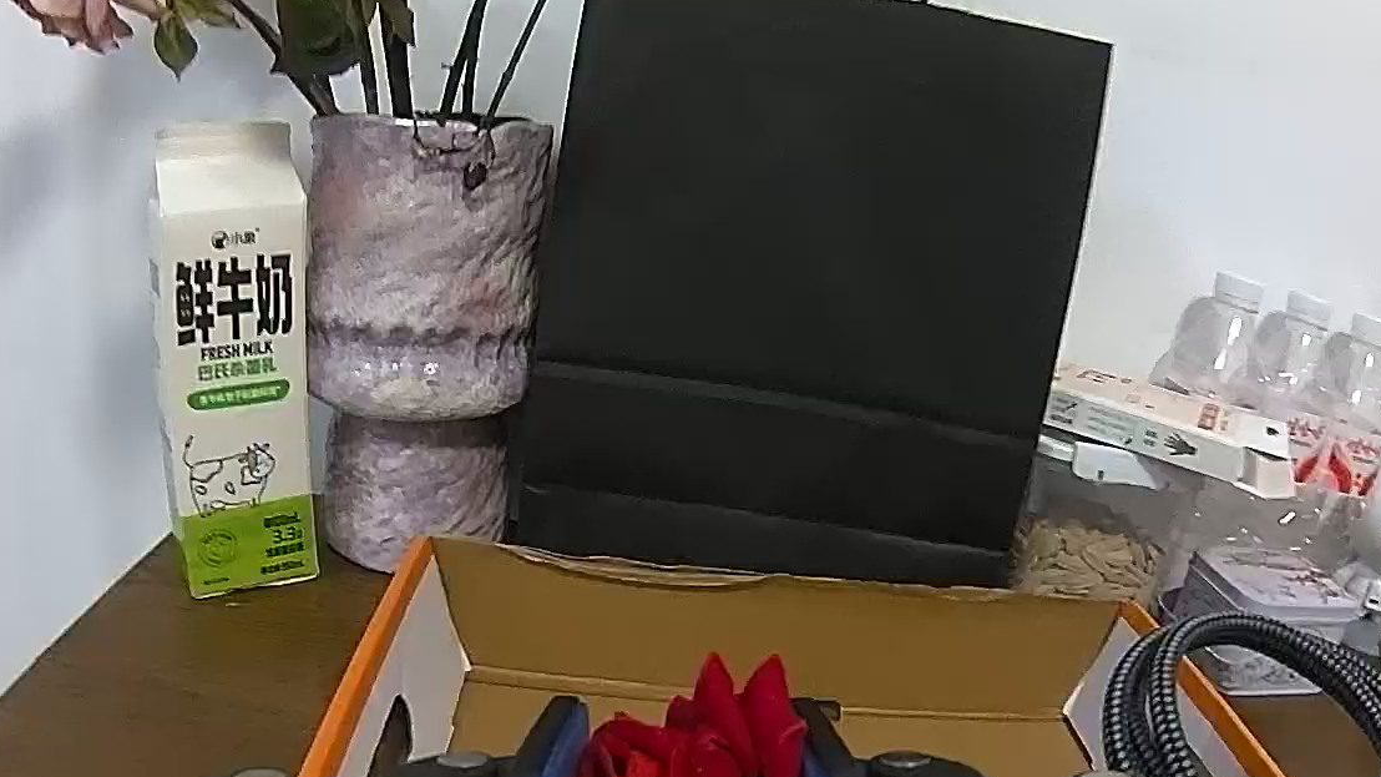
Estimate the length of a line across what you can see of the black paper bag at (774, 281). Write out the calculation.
Actual size ≈ 25.2 cm
Endpoints: (540, 245), (1061, 327)
Apparent size = √((1061 − 540)² + (327 − 245)²) = 527 px
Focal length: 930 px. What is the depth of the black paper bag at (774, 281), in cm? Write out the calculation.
Distance = focal length × actual size / apparent size = 930 × 25.2 / 527 = 44.5 cm
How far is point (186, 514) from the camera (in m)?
0.410
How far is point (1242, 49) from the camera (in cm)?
46.0
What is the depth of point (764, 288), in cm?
42.9
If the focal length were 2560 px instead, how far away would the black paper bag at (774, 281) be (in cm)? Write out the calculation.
Distance = focal length × actual size / apparent size = 2560 × 25.2 / 527 = 122.4 cm
